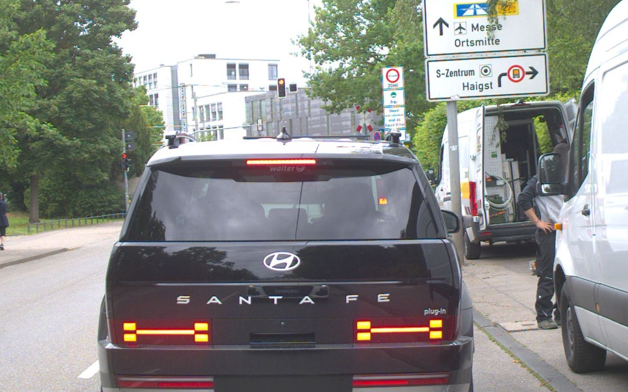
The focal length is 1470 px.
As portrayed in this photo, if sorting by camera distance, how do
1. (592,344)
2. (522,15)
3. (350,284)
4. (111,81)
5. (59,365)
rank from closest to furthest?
1. (350,284)
2. (592,344)
3. (59,365)
4. (522,15)
5. (111,81)

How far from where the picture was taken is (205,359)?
6.75 meters

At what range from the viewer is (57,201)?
7395 centimetres

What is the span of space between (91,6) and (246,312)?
2126 inches

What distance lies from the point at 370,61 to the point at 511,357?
51358 millimetres

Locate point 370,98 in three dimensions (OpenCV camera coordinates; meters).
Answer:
(2.44, -4.20, 63.67)

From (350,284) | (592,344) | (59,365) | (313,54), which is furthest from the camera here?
(313,54)

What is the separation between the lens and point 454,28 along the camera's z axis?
24.1 metres

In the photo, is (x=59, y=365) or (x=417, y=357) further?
(x=59, y=365)

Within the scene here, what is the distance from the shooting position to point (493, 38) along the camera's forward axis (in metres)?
23.9

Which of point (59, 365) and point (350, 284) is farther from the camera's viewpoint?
point (59, 365)

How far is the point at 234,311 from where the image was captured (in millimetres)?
6683

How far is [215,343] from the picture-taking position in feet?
21.9

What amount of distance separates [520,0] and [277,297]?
58.8 ft

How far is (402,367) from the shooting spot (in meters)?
6.65

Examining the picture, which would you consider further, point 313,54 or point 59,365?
point 313,54

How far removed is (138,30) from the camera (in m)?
60.1

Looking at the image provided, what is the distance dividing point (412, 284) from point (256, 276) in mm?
707

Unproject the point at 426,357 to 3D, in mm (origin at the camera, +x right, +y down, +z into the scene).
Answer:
(512, 729, 6645)

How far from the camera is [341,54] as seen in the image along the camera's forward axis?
6352 cm

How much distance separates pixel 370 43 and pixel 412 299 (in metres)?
57.9

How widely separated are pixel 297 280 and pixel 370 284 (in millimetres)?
342

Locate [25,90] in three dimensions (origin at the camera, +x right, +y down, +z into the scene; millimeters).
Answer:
(-7134, -2608, 36462)
